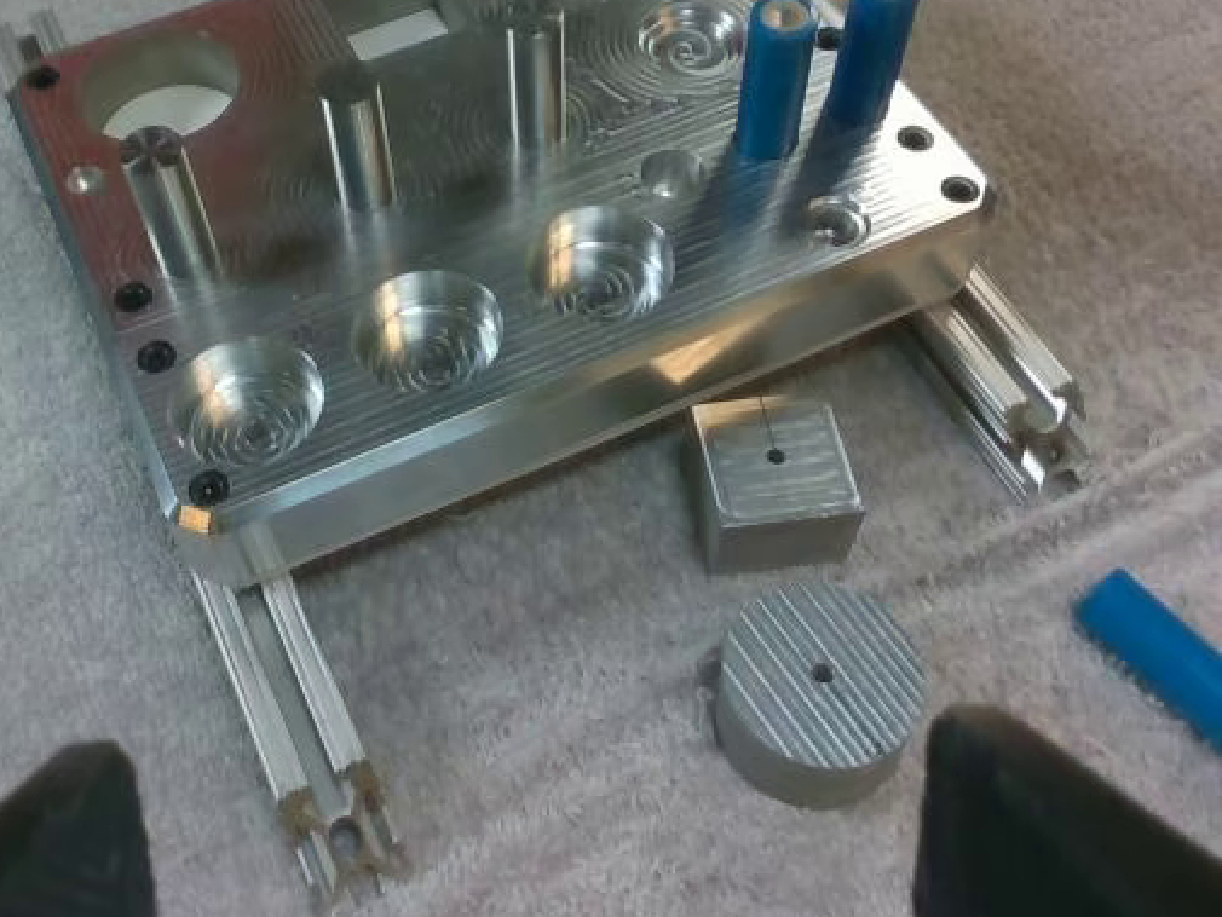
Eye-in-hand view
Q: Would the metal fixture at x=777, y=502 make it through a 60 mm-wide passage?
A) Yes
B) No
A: A) Yes
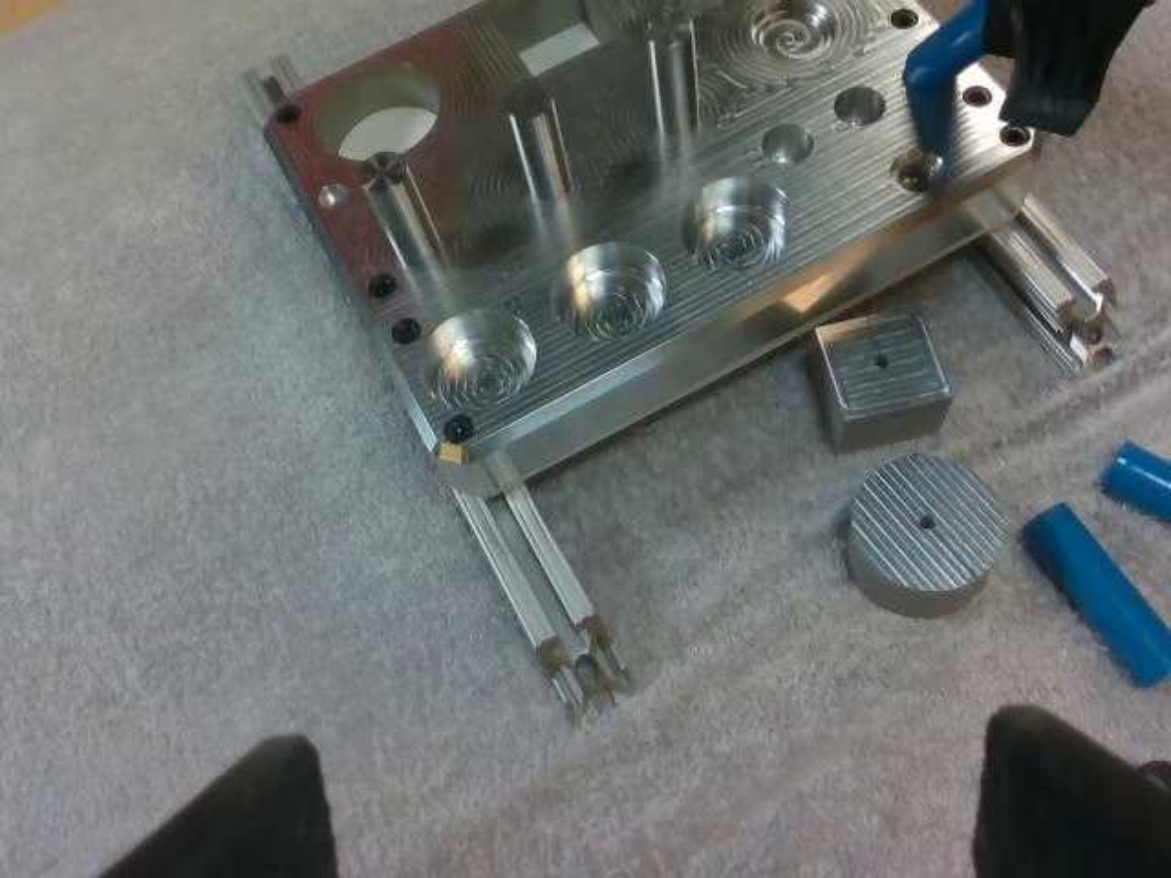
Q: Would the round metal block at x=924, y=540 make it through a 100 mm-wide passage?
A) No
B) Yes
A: B) Yes
